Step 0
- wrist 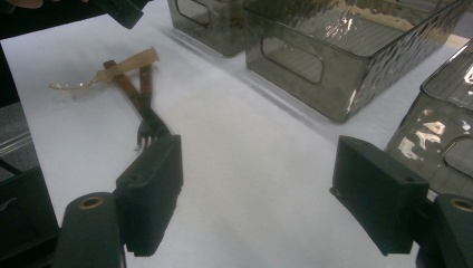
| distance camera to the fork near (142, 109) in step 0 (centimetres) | 26.9 |
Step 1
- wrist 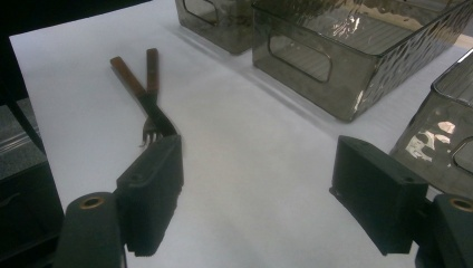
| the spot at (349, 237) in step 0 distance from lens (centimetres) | 17.3 |
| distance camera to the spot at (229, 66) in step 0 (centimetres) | 32.8 |
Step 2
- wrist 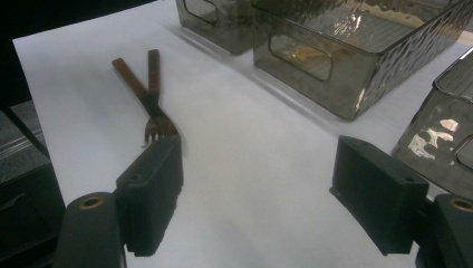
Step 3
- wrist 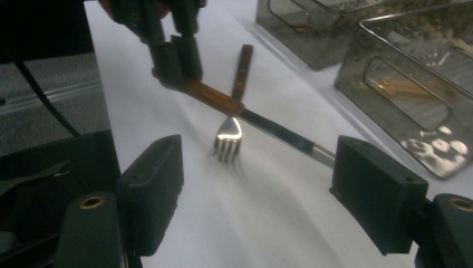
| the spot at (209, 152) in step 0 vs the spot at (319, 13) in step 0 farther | spot at (319, 13) in step 0 |
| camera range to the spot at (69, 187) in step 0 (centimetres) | 21.0 |
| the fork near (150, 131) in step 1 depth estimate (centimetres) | 24.7 |
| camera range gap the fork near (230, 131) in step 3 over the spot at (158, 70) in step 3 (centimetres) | 3.9 |
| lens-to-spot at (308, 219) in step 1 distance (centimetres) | 18.2 |
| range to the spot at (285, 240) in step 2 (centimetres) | 17.2 |
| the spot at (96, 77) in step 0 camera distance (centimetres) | 30.2 |
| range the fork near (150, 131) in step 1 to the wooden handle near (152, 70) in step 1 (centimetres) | 11.2 |
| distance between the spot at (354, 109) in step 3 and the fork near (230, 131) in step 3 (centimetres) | 14.4 |
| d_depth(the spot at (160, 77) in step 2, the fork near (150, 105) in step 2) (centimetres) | 4.2 |
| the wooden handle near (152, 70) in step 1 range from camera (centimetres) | 31.9 |
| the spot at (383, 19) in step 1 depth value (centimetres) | 39.7 |
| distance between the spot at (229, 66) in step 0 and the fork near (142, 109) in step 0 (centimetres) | 12.9 |
